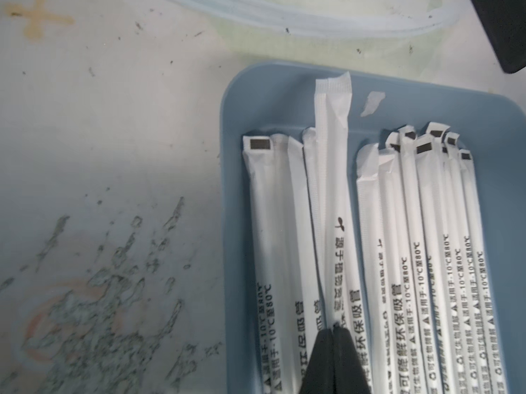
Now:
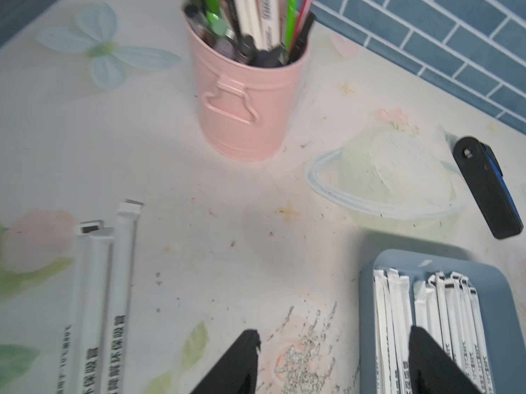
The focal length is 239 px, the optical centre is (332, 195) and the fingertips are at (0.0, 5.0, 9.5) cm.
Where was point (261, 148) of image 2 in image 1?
out of view
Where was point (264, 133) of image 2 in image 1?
out of view
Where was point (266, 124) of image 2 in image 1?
out of view
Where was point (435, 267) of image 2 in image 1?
[397, 115]
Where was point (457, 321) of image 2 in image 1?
[437, 205]
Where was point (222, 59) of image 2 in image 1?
out of view
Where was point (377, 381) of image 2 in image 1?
[266, 321]
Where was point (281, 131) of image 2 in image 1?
out of view
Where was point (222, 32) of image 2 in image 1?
out of view
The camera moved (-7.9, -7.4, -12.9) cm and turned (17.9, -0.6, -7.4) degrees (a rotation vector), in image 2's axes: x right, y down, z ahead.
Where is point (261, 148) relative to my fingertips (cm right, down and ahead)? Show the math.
In image 1: out of view, so can't triangulate
Depth ~ 25.4 cm
Right of the camera ~ -7.5 cm
Down from the camera ~ -4.7 cm
Offset = (right, down, depth) - fingertips = (-7.5, -4.7, 25.4) - (0.0, 5.0, 9.5) = (-7.5, -9.7, 15.9) cm
Between the fingers? no
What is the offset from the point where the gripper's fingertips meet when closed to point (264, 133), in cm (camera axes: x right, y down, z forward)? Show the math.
In image 1: out of view, so can't triangulate
Depth ~ 23.4 cm
Right of the camera ~ -6.6 cm
Down from the camera ~ -5.7 cm
Offset = (right, down, depth) - fingertips = (-6.6, -5.7, 23.4) - (0.0, 5.0, 9.5) = (-6.6, -10.7, 13.9) cm
Between the fingers? no
